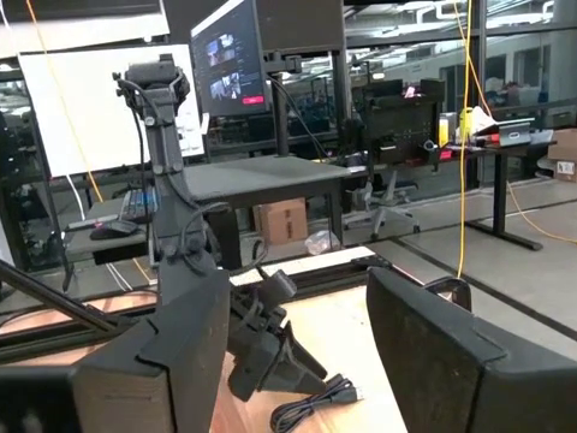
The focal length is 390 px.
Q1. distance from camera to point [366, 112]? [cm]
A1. Approximately 227.4 centimetres.

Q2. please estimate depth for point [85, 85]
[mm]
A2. Around 2661 millimetres.

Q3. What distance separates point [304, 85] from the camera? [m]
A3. Roughly 3.557 metres.

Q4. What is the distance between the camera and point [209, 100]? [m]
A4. It's roughly 1.358 metres from the lens.

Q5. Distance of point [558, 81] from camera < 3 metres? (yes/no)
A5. no

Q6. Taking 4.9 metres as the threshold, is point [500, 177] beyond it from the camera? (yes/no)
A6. no

